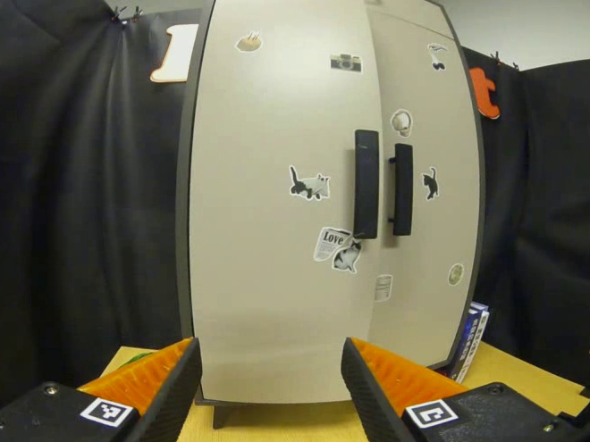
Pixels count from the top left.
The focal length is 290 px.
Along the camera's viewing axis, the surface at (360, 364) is 12 cm out.
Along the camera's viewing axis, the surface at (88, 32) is 65 cm out.
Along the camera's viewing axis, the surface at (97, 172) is 79 cm out.
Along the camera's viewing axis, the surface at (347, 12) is 32 cm out.
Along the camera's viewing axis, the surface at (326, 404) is 49 cm out.
